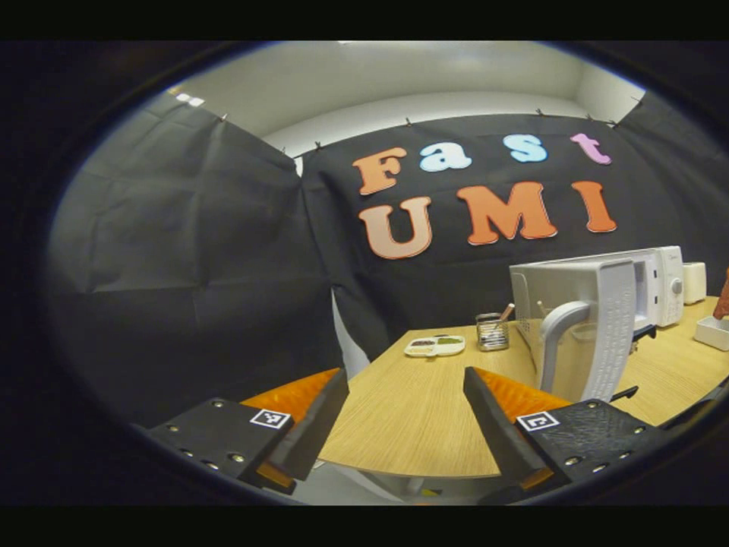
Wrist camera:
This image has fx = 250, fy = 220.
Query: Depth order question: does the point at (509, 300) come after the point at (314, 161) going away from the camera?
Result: no
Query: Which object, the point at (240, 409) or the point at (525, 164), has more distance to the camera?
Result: the point at (525, 164)
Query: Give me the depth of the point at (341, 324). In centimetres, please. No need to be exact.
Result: 116 cm
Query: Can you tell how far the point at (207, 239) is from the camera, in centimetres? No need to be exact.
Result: 68 cm
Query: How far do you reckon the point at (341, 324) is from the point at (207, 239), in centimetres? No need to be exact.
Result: 75 cm
